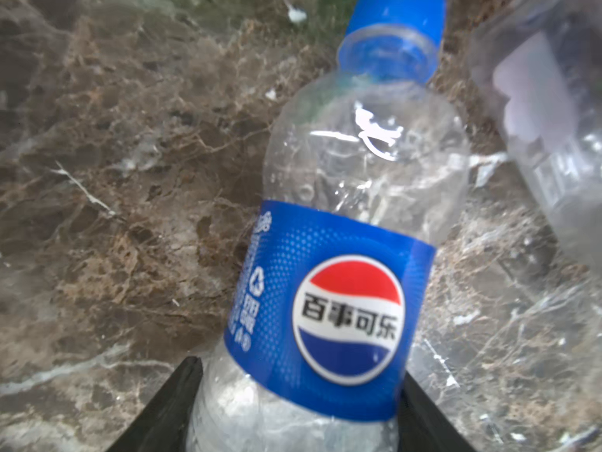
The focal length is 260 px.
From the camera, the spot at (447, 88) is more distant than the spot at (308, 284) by 6 centimeters.
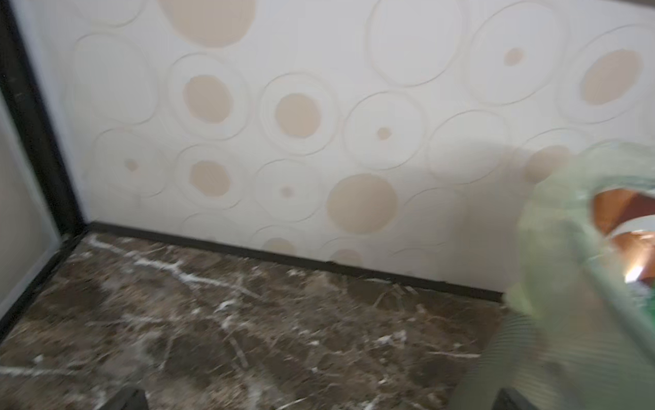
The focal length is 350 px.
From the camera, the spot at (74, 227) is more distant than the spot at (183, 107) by 9 centimeters.
